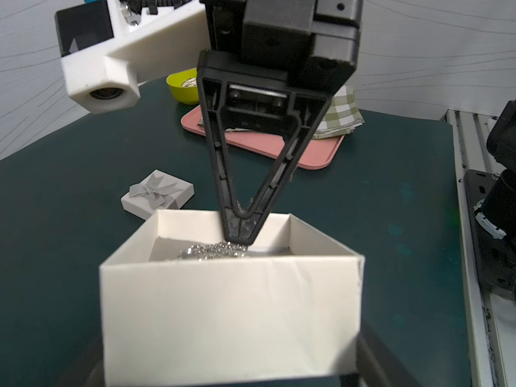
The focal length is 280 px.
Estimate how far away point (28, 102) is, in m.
0.561
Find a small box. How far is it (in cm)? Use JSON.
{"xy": [258, 317], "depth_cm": 7.1}
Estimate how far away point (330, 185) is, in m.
0.422
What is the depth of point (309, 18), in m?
0.106
